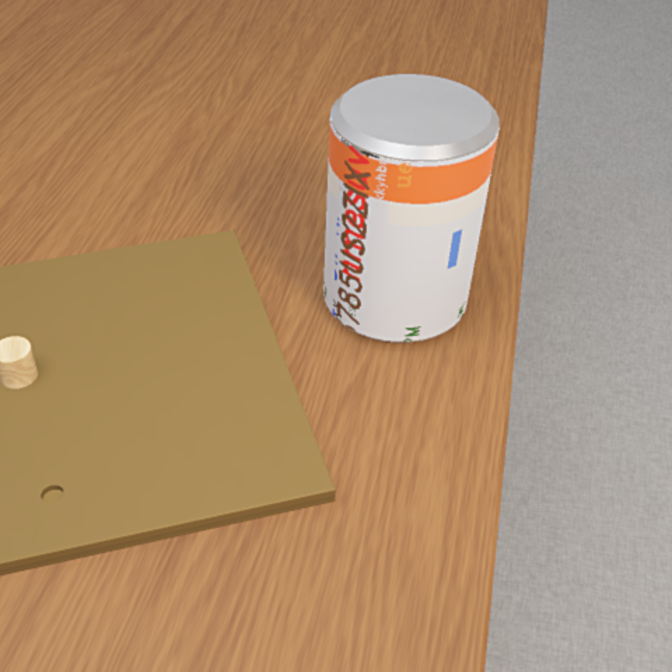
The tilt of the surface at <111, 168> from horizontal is 0°.
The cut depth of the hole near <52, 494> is 3 mm.
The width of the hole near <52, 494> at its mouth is 9 mm.
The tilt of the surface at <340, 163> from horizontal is 90°.
